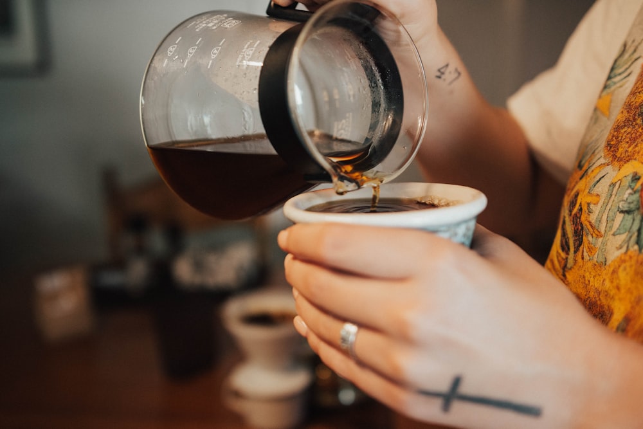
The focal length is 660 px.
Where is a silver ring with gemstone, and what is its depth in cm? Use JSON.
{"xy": [348, 339], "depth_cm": 31.0}
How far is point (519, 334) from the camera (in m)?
0.292
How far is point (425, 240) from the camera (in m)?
0.288
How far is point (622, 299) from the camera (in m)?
0.333
